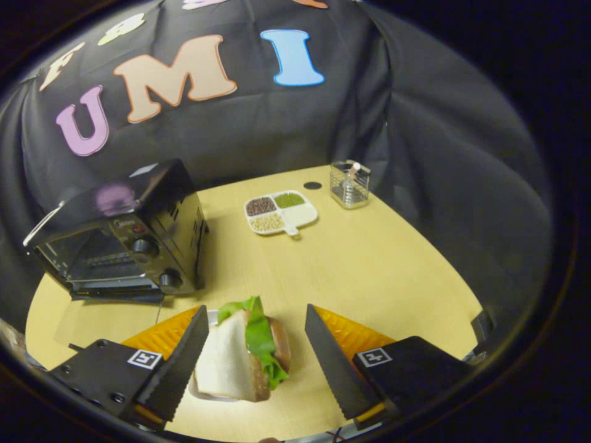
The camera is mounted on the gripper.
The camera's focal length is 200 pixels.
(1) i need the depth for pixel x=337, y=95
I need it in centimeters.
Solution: Approximately 53.8 cm.
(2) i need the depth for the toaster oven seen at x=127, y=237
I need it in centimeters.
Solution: Approximately 17.2 cm.
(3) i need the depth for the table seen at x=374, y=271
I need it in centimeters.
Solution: Approximately 31.4 cm.
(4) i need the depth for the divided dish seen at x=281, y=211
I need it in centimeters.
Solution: Approximately 43.7 cm.
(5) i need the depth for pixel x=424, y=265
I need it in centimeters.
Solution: Approximately 31.8 cm.
